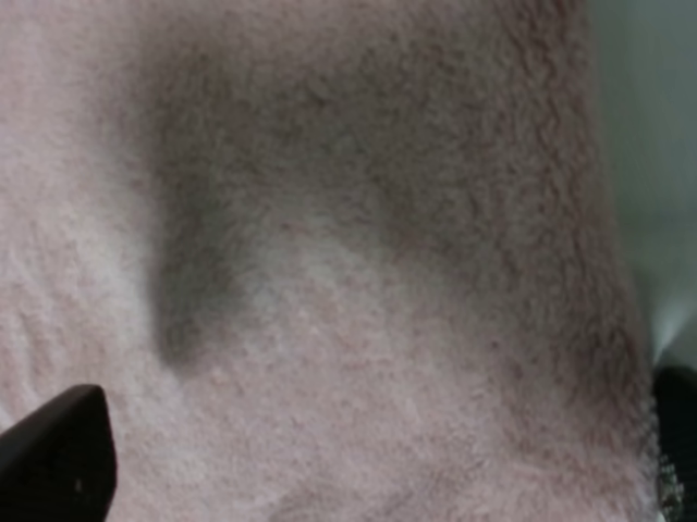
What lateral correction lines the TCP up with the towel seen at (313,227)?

left 1.0 cm

